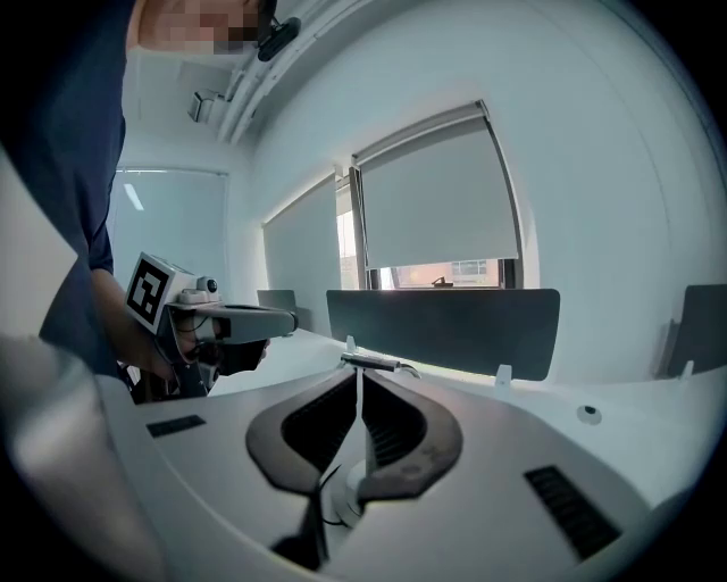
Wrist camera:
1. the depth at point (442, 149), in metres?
0.605
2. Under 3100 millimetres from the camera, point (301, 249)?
yes
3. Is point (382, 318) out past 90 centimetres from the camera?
no
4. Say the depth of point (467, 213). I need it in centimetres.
60.4
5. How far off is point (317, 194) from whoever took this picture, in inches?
42.8
